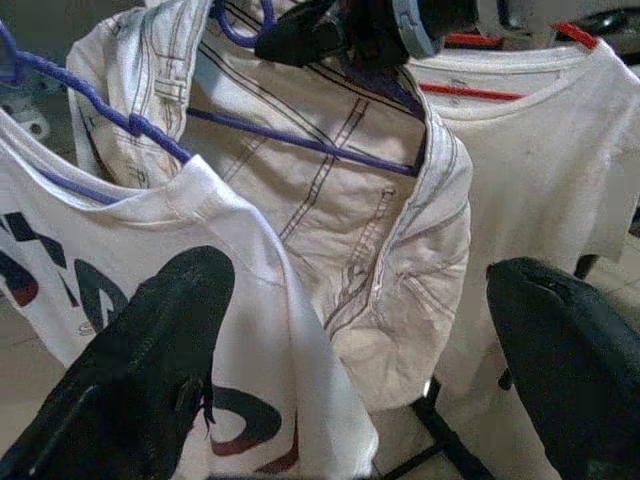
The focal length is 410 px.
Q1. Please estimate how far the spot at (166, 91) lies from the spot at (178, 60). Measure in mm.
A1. 20 millimeters

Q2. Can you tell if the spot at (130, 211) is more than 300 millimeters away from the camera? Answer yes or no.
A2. No.

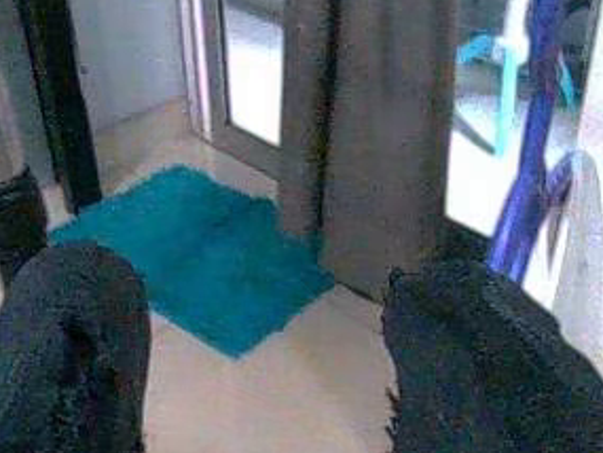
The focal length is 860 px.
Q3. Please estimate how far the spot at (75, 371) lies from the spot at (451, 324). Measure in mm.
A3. 38 millimeters

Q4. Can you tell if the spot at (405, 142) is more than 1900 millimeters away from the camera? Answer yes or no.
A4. No.

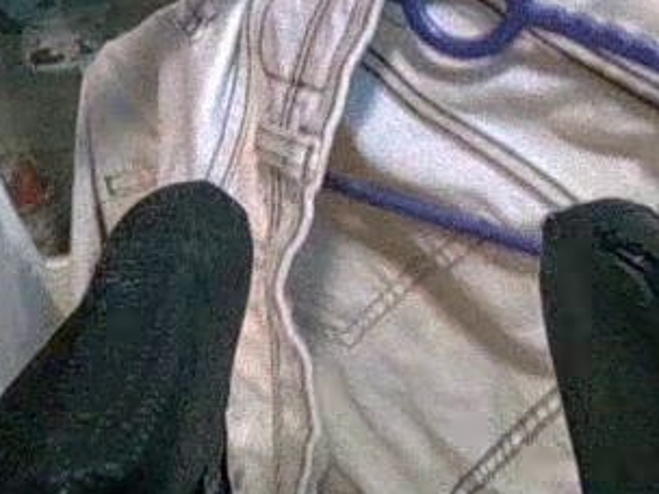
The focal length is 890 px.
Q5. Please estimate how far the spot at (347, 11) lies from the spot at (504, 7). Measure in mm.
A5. 48 millimeters

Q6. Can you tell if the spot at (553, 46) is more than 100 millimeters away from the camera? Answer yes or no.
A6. Yes.

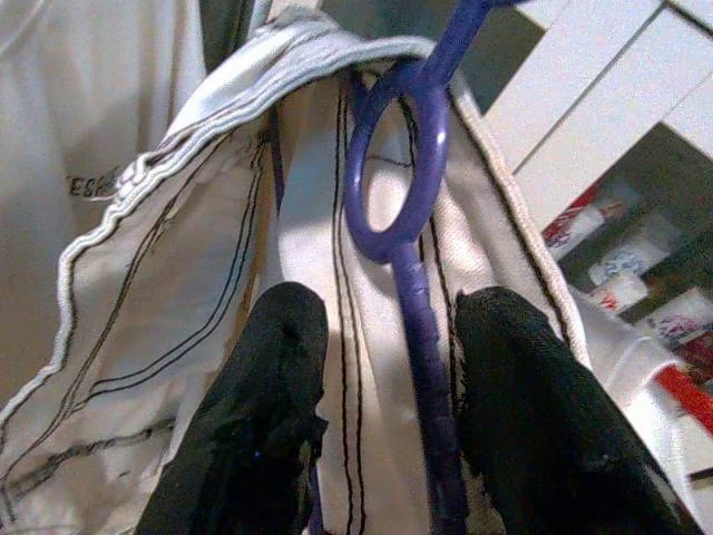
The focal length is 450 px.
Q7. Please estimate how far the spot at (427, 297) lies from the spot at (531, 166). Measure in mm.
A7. 352 millimeters

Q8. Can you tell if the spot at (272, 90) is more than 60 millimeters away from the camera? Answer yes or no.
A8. Yes.

